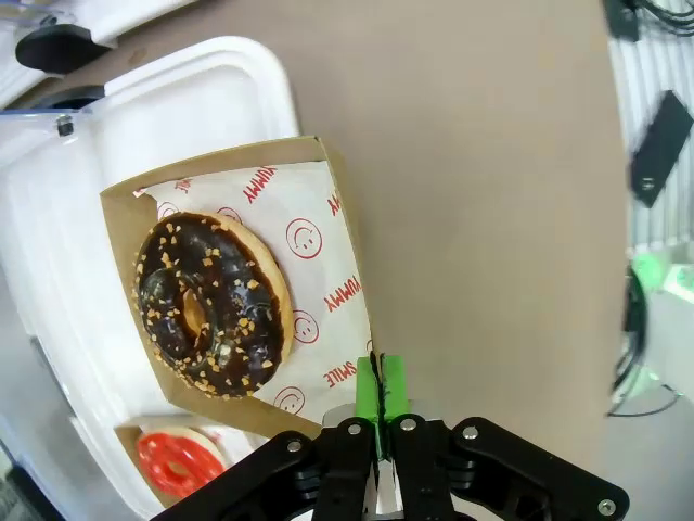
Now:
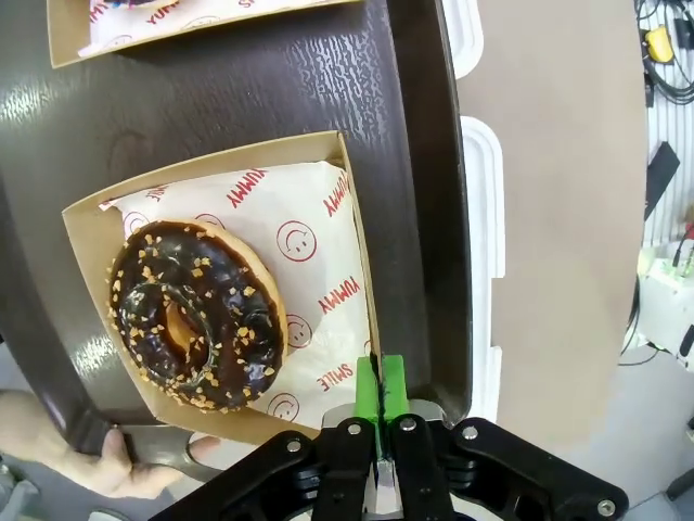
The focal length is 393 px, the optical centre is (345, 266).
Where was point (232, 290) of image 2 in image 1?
moved
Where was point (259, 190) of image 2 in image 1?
moved
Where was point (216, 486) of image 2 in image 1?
on the gripper
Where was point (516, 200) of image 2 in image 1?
[351, 157]
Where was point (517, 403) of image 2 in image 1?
hidden
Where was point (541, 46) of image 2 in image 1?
out of view
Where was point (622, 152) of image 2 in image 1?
[563, 67]
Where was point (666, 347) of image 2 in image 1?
[686, 396]
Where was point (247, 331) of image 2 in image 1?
moved
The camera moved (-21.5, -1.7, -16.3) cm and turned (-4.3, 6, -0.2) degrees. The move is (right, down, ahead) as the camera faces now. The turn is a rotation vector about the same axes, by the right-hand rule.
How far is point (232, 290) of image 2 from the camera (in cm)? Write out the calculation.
In image 1: it moved, so can't triangulate
Estimated depth: about 14.7 cm
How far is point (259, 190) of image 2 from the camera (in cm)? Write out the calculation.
In image 1: it moved, so can't triangulate
Estimated depth: about 15.8 cm
